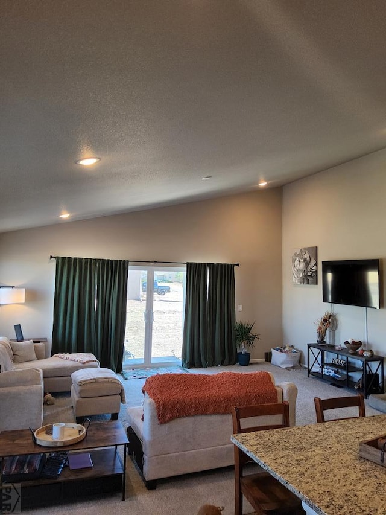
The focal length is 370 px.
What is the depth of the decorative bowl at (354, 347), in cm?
581.2
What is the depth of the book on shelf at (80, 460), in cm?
296.7
